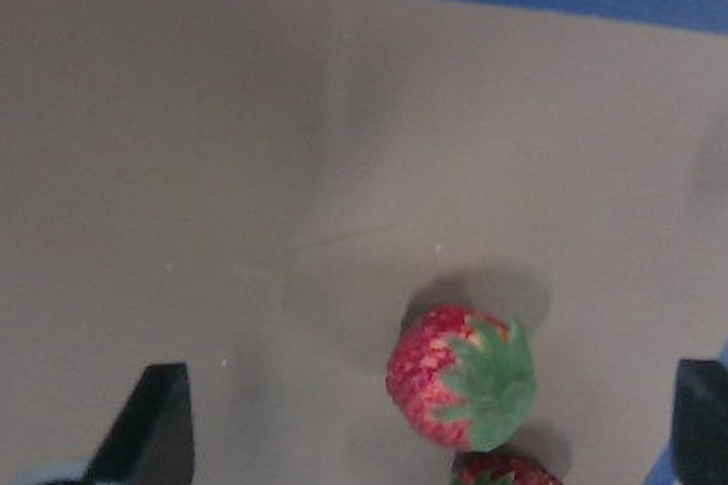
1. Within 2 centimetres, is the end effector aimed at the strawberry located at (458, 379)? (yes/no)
Yes.
